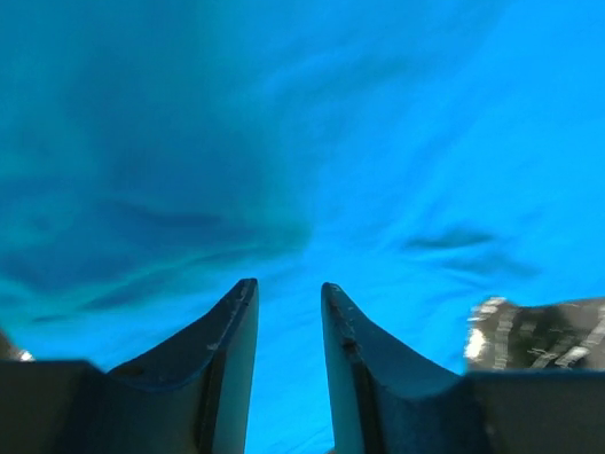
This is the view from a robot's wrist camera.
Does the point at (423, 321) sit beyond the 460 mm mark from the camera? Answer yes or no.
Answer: No
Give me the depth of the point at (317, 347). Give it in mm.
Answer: It's roughly 208 mm from the lens.
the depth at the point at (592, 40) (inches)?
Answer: Roughly 6.8 in from the viewpoint.
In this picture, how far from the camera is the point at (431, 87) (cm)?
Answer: Around 15.6 cm.
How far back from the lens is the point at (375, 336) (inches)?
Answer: The point at (375, 336) sits about 3.8 in away.
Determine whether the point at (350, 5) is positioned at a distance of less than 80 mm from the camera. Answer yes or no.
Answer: No
